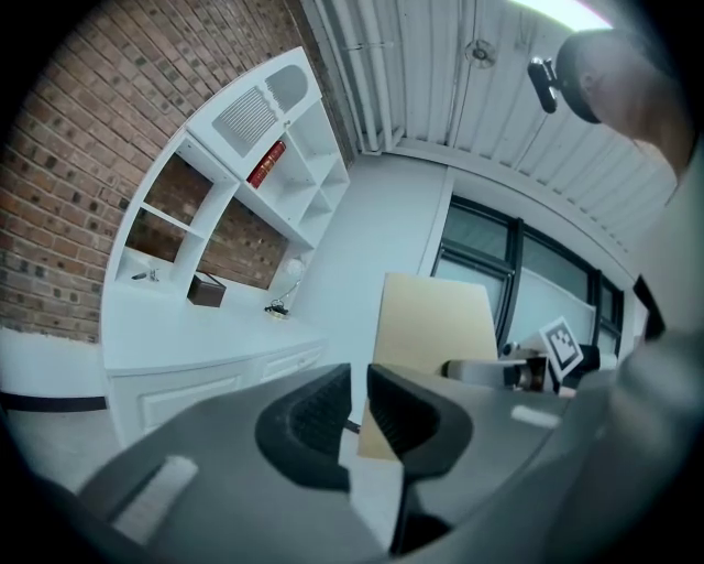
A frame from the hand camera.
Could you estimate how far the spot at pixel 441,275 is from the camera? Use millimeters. 1599 mm
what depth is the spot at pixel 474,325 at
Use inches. 6.9 in
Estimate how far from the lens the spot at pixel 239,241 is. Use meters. 0.894 m
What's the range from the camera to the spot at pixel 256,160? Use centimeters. 51.6 cm
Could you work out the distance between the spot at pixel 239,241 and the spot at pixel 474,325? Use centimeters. 117.4 cm
